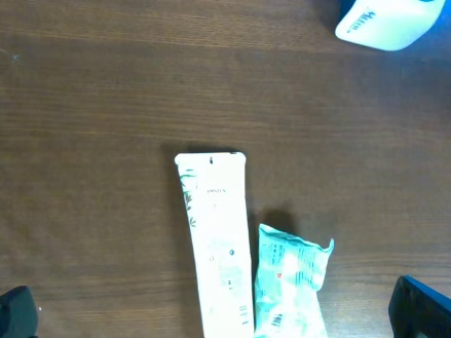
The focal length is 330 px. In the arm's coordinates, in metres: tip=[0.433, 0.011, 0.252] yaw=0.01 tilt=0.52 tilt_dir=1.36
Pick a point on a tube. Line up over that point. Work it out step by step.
Tube: at (212, 171)
Where the gripper would land: (173, 229)
Error right in the image ≈ 0.038 m
Error up in the image ≈ 0.061 m
Image right, in the arm's axes = (cos(yaw), sin(yaw)) = (cos(0.01), sin(0.01)) = (1.000, 0.010)
Image up, in the arm's axes = (-sin(yaw), cos(yaw)) = (-0.010, 1.000)
Move = error right · image right + error up · image up = 0.038 · (1.000, 0.010) + 0.061 · (-0.010, 1.000) = (0.037, 0.061) m
Goal = tip + move = (0.433, 0.011) + (0.037, 0.061) = (0.470, 0.072) m
Length of the move = √(0.037² + 0.061²) = 0.071 m
Lined up before moving (within 0.02 m)? 0.071 ≥ 0.02, so no
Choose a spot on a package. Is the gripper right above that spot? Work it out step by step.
Package: at (290, 324)
Where the gripper would land: (173, 229)
Error right in the image ≈ 0.120 m
Error up in the image ≈ -0.096 m
Image right, in the arm's axes = (cos(yaw), sin(yaw)) = (cos(0.01), sin(0.01)) = (1.000, 0.010)
Image up, in the arm's axes = (-sin(yaw), cos(yaw)) = (-0.010, 1.000)
Move = error right · image right + error up · image up = 0.120 · (1.000, 0.010) + (-0.096) · (-0.010, 1.000) = (0.121, -0.095) m
Goal = tip + move = (0.433, 0.011) + (0.121, -0.095) = (0.554, -0.084) m
Length of the move = √(0.121² + (-0.095)²) = 0.154 m
Lined up (within 0.02 m)? 0.154 ≥ 0.02, so no
